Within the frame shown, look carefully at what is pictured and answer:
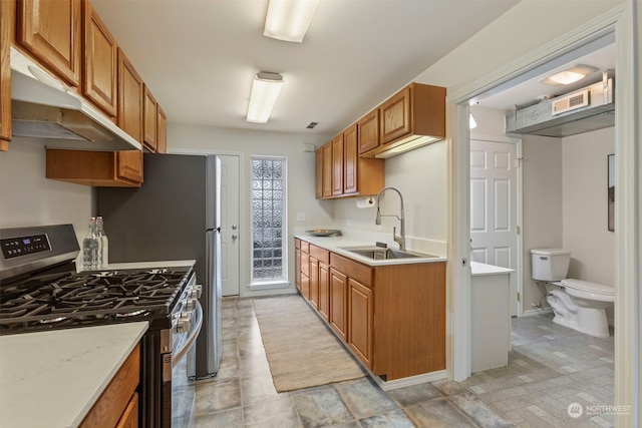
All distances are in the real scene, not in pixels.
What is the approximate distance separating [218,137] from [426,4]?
331 cm

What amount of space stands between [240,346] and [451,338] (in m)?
1.85

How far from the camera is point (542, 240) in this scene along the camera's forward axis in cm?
356

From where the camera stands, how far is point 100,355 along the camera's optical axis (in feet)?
2.60

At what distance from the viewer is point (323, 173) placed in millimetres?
4238

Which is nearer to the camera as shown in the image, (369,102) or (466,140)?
(466,140)

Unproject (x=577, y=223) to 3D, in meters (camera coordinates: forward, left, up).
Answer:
(3.52, -3.11, -0.11)

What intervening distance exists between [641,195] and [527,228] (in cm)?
264

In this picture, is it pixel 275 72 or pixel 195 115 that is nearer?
pixel 275 72

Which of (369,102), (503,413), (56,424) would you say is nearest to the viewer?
(56,424)

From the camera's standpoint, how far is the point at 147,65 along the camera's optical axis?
7.95ft

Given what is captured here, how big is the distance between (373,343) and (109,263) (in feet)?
6.37

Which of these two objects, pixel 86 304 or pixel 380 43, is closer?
pixel 86 304

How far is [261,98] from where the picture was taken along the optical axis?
298cm

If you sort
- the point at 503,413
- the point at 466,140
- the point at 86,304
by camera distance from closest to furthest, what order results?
the point at 86,304
the point at 503,413
the point at 466,140

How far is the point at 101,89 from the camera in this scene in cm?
155

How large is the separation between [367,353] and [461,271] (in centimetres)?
92

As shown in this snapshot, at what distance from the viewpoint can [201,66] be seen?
2.45m

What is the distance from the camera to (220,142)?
13.9ft

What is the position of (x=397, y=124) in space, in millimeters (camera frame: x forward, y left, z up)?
(2314, -611, 711)

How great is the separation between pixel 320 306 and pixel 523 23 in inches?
113

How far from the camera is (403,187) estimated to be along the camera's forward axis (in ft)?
9.20

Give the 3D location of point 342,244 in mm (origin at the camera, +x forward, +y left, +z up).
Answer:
(3338, -248, -345)
